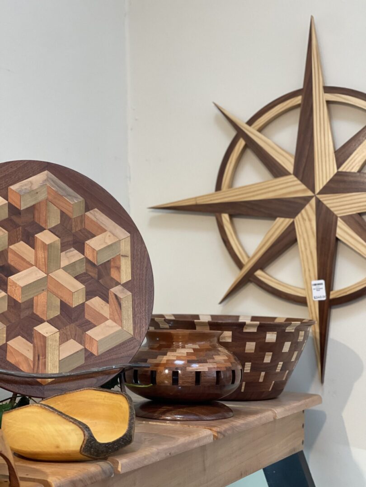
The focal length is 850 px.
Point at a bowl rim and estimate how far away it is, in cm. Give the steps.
Pixel: (229, 320)
Edge pixels: (152, 317), (316, 322)
Apparent size = sqrt((316 - 152)**2 + (322 - 317)**2) = 164 px
Physical size ~ 34.0 cm
Depth = focal length * physical size / apparent size = 850 * 34.0 / 164 = 176.2 cm
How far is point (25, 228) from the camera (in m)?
1.49
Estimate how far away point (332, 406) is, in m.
1.86
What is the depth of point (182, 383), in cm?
147.3
